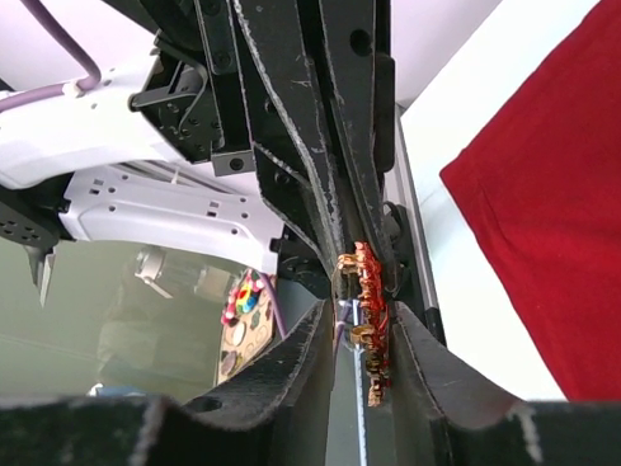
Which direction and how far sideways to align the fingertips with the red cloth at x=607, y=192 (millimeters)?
Right: 181mm
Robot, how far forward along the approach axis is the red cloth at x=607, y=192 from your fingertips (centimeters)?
18.2cm
